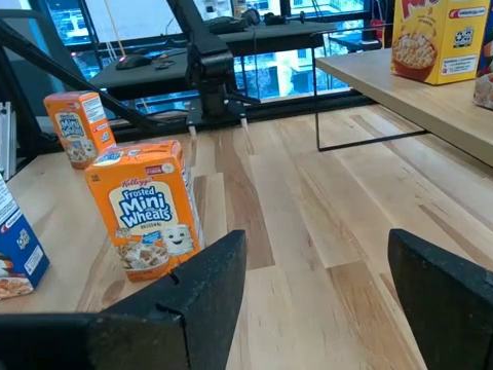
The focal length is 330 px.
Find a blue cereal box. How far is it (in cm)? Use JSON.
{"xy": [1, 261], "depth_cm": 29.5}
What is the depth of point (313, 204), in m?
0.417
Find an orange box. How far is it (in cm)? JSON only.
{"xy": [74, 108], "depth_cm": 51.3}
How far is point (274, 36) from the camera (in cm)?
103.2
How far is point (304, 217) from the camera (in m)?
0.394
